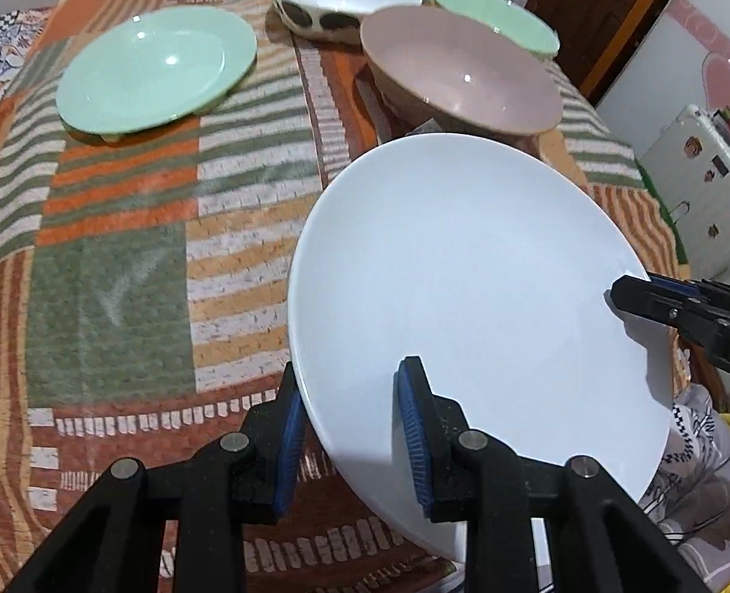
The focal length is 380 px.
The camera is separated from the spot at (194, 221) by 199 mm.
From the lens, the spot at (458, 216) is about 146 mm away.
The estimated distance from the spot at (312, 188) to the spot at (194, 122) is 109 mm.
Of the spot at (544, 204) and the spot at (194, 122), the one with the larger depth is the spot at (194, 122).
The distance from the camera to the spot at (312, 188) is 212 mm.
Along the camera's viewing axis, the spot at (84, 305) is 168 mm out.
From where the picture was taken, the spot at (566, 449) is about 117 mm away.
